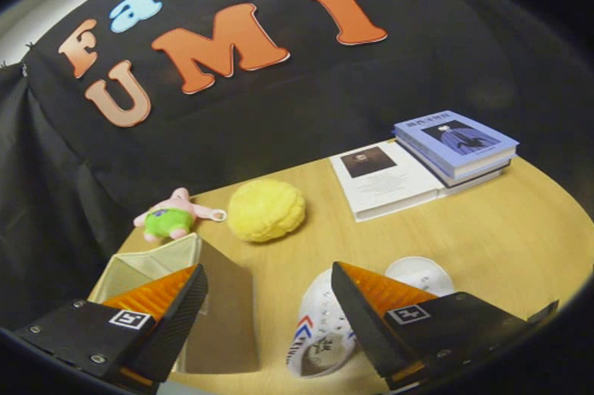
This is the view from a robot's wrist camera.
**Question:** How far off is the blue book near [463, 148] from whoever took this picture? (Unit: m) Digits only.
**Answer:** 0.335

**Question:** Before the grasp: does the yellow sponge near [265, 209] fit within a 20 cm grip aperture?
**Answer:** yep

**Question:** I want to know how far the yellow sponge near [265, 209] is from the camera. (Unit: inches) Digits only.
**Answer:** 16.6

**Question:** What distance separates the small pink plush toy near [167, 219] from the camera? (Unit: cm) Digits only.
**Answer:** 55.7

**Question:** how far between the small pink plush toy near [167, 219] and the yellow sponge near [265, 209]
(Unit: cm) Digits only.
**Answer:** 27.5

